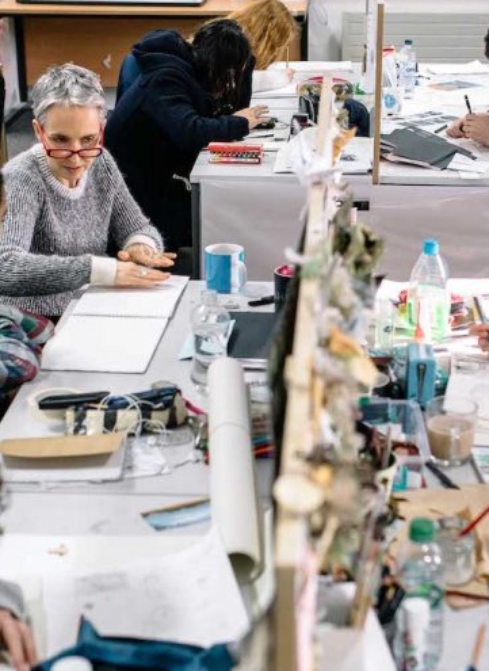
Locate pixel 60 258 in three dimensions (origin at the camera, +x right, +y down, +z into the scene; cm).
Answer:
(-44, -18, 277)

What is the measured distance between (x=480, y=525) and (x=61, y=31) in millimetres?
5303

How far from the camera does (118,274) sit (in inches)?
109

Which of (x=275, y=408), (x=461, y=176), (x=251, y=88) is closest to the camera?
(x=275, y=408)

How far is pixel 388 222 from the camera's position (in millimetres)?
3509

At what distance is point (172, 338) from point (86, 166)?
24.4 inches

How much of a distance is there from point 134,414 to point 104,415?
0.05 meters

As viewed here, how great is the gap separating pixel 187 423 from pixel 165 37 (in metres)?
1.97

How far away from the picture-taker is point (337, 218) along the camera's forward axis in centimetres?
187

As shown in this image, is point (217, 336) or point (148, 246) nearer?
point (217, 336)

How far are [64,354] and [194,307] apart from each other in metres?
0.33

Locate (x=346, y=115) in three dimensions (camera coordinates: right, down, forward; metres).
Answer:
(0.33, -0.71, 3.77)

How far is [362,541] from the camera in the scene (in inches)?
57.4

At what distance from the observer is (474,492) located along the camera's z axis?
184cm

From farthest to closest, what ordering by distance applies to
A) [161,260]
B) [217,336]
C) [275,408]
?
[161,260], [217,336], [275,408]

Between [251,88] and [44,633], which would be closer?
[44,633]

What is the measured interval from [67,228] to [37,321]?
1.88 ft

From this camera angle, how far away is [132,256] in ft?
9.44

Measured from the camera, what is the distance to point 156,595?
5.13ft

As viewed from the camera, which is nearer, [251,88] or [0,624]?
[0,624]

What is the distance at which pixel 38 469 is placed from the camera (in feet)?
6.44

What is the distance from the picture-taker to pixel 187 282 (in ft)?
9.30

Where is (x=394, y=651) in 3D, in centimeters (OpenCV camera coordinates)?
(19, 40, 146)
